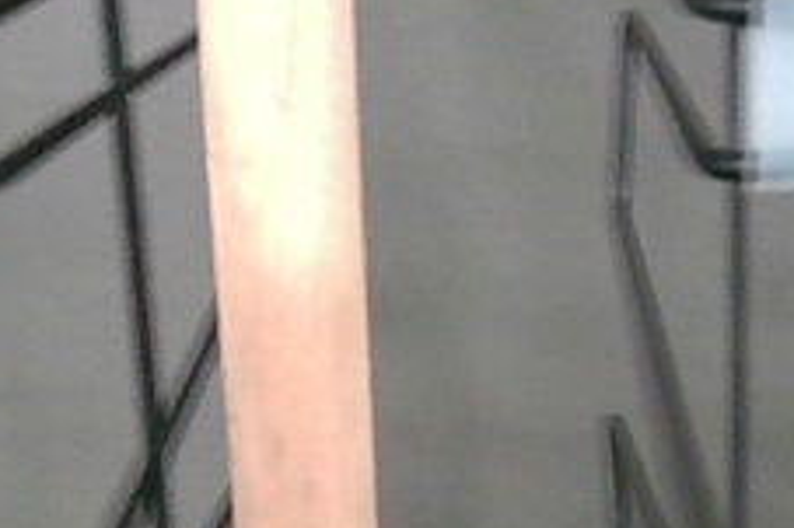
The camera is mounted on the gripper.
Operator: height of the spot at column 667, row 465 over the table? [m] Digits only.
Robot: 0.000
